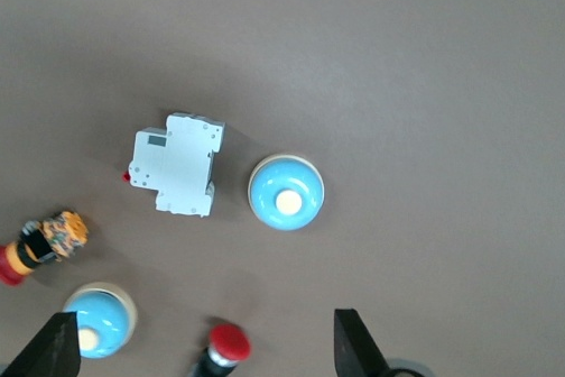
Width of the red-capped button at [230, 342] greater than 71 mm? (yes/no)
no
